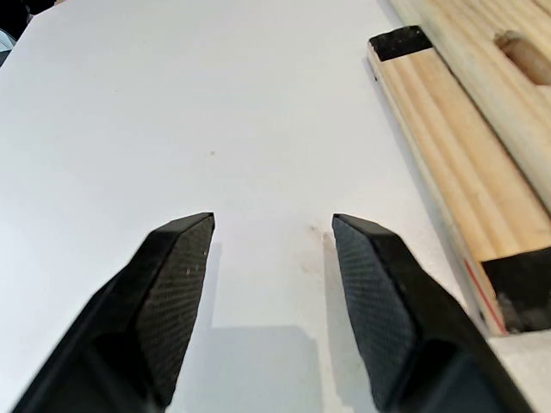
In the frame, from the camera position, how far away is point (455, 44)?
0.108 meters

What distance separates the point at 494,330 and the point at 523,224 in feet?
0.109

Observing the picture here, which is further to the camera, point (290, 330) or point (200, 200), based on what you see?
point (200, 200)

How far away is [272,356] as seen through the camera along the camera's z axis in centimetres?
8.9

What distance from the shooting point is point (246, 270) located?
10.6 cm

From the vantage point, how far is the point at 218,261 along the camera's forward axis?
110 mm

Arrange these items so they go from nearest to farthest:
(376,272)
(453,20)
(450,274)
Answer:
(376,272), (450,274), (453,20)

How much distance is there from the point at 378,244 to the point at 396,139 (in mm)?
68

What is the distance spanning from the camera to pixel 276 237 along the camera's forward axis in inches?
4.28

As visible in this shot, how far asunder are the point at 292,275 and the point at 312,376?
1.30 inches

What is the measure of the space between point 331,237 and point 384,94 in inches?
3.10

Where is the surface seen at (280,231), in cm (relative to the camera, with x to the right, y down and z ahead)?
(0.3, 0.8, 10.9)

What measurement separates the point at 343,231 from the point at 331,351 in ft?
0.128

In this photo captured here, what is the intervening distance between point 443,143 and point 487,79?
0.027 meters

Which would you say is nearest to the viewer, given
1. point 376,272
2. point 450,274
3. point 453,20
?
point 376,272

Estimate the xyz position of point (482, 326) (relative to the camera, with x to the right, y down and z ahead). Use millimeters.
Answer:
(63, 34, 79)

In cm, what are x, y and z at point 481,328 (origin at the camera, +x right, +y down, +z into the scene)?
(6.3, 3.5, 7.9)

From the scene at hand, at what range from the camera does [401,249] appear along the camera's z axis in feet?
0.221

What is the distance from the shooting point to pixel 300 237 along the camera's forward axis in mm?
106

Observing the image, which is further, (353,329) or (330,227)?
(330,227)

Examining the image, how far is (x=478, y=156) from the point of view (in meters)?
0.094

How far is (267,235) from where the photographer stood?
0.110m
